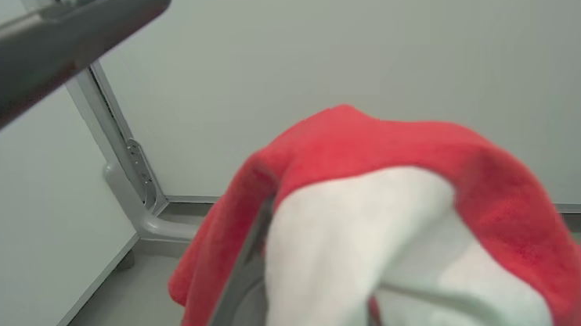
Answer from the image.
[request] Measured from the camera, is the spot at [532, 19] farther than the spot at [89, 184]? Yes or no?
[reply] no
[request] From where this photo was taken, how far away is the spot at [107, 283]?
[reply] about 832 mm
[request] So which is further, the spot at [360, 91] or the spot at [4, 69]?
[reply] the spot at [360, 91]
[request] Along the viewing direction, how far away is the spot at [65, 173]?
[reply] about 656 mm
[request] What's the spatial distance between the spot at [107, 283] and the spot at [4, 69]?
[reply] about 853 mm
